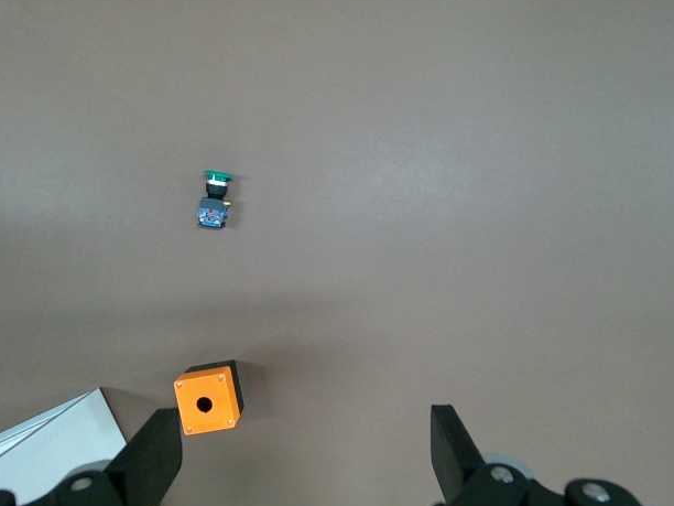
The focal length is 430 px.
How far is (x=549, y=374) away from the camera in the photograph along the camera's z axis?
638 mm

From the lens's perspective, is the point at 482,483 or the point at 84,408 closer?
the point at 482,483

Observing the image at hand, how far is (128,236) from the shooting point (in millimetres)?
627

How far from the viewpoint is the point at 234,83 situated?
2.002 ft

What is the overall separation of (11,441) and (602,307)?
2.688 ft

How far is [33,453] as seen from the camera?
1.583ft

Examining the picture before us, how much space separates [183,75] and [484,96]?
43.1 cm

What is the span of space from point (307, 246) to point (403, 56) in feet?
0.992

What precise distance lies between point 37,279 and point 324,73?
1.716ft

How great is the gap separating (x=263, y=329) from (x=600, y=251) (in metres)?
0.511

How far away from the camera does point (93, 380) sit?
641mm

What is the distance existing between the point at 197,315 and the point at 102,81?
1.203 feet

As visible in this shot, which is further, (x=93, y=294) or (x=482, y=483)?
(x=93, y=294)

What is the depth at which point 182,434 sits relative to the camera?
649 mm

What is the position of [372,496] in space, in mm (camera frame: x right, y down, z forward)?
(56, 379, 655)

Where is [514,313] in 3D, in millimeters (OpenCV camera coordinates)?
(264, 90, 632)

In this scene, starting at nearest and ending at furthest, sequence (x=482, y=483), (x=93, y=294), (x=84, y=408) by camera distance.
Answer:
(x=482, y=483)
(x=84, y=408)
(x=93, y=294)

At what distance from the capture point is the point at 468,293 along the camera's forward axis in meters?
0.630

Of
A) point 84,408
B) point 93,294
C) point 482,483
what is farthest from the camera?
point 93,294

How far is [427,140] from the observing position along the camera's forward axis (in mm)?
615

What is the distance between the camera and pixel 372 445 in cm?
64.8

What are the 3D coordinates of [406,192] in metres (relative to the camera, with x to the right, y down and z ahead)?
(0.101, -0.088, 0.620)
